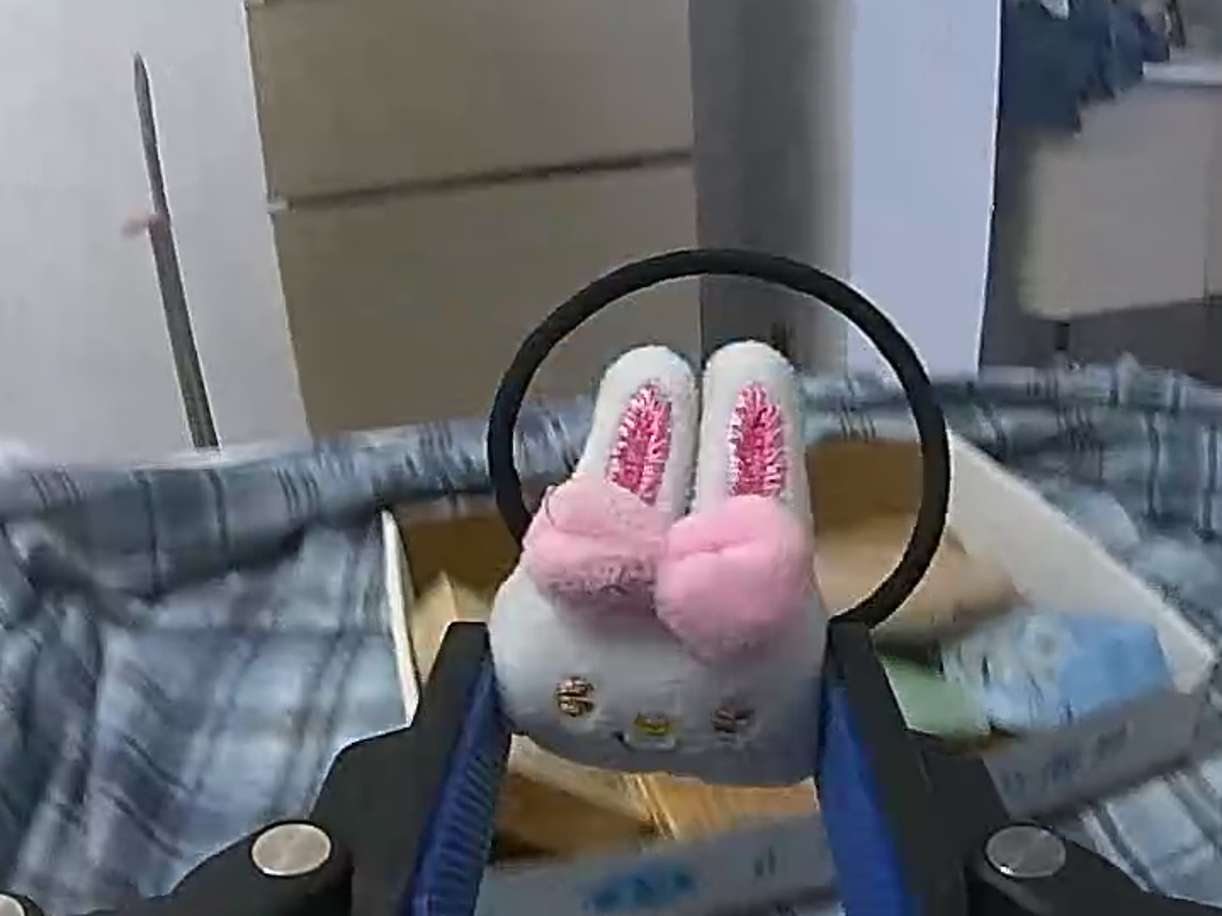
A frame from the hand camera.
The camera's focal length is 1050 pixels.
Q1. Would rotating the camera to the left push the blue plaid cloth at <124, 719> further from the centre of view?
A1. No.

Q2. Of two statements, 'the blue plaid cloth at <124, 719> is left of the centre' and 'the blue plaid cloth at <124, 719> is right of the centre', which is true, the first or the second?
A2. The first.

